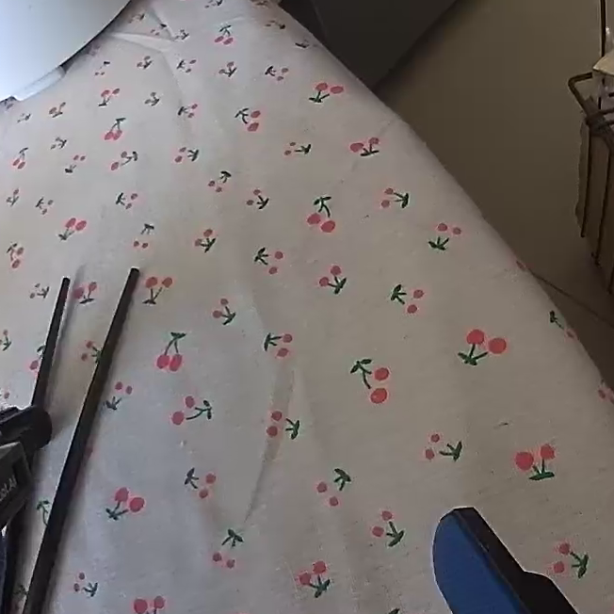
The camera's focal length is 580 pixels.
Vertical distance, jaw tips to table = 7.4 cm
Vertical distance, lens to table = 19.6 cm
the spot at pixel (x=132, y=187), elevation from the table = 0.0 cm
